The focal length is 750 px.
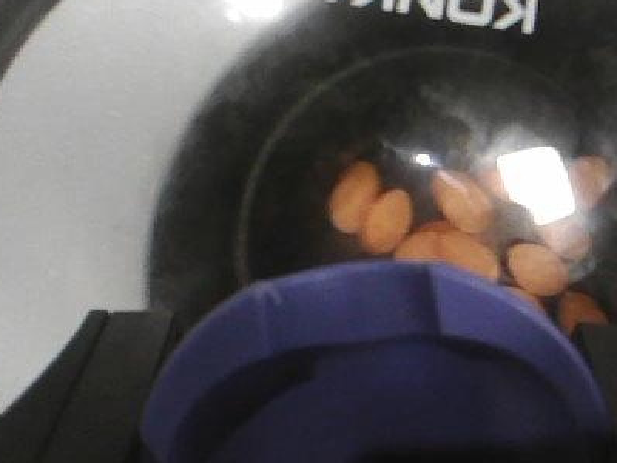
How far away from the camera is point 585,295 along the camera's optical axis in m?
0.240

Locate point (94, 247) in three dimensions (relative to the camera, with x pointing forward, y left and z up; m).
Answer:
(0.295, 0.080, -0.006)

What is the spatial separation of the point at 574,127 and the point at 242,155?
0.117 m

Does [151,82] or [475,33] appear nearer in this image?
[475,33]

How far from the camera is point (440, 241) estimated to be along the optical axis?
0.264 metres

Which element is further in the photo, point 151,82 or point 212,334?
point 151,82

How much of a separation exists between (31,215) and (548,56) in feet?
0.646

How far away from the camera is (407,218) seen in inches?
10.53

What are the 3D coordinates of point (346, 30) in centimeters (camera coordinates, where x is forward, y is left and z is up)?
(26.5, -1.3, 7.1)

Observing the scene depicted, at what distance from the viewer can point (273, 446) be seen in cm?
8.8

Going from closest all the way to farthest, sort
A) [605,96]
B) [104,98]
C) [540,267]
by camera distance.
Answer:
[605,96], [540,267], [104,98]

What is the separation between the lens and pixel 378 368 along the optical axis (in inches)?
3.36

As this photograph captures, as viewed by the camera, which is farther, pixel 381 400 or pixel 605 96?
pixel 605 96

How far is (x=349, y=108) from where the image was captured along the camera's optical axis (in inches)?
10.56

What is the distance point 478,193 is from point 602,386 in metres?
0.167

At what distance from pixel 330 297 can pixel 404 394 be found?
1.4cm

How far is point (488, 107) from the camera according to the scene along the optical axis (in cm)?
25.2

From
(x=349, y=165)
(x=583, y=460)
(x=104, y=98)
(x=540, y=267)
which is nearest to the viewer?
(x=583, y=460)

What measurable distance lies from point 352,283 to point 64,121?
235mm

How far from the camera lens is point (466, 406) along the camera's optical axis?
0.085 metres

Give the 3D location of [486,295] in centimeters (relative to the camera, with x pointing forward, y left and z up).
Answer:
(8.3, -2.0, -0.7)

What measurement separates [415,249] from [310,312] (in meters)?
0.187

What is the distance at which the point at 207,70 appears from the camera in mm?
281
